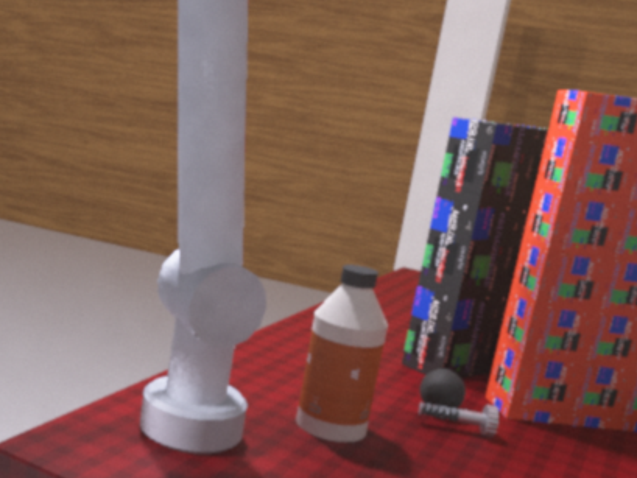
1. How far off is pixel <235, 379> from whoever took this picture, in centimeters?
About 81.1 cm
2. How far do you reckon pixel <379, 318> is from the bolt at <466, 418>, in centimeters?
About 14.9 cm
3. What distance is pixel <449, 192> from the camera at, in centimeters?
About 91.1 cm
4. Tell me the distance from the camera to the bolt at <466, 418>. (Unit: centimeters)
About 78.1 cm
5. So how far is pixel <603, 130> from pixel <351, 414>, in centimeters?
About 34.9 cm
